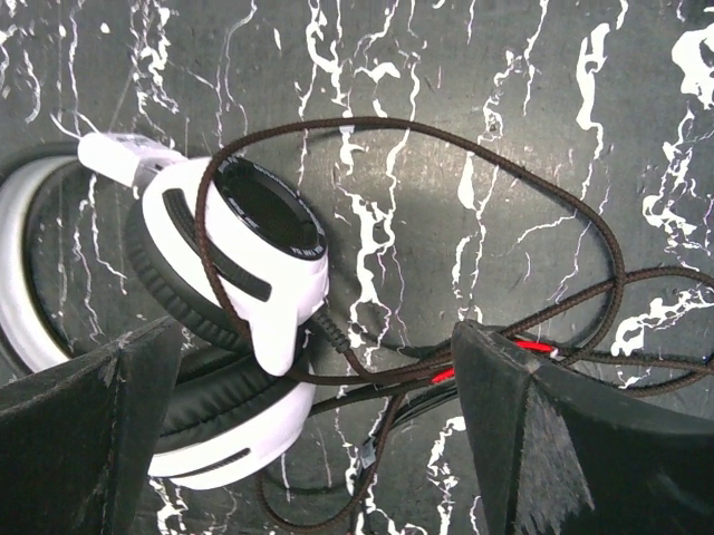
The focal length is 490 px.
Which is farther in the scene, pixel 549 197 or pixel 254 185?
pixel 549 197

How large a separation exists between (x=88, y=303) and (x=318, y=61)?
20.6 cm

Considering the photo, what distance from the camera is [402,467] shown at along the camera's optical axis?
0.300 metres

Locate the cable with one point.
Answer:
(539, 182)

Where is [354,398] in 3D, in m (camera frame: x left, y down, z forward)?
(0.002, 0.080, 0.293)

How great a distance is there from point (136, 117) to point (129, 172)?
8.1 centimetres

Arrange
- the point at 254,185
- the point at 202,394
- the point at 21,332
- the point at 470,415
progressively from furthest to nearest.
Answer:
1. the point at 21,332
2. the point at 254,185
3. the point at 202,394
4. the point at 470,415

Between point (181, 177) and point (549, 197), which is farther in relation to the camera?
point (549, 197)

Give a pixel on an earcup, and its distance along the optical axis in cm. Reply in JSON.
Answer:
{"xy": [250, 245], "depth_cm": 20.0}

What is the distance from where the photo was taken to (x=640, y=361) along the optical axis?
0.276 m

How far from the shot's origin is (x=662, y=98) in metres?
0.257

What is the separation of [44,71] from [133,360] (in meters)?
0.255

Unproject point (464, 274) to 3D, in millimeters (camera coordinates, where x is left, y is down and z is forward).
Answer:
(-61, 4, 279)

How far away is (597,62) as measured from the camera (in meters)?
0.257

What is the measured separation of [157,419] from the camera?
0.129 metres

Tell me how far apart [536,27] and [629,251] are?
0.131 metres

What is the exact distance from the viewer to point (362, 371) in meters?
0.268

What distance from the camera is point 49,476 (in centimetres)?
7.9

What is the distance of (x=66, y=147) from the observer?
0.257 metres
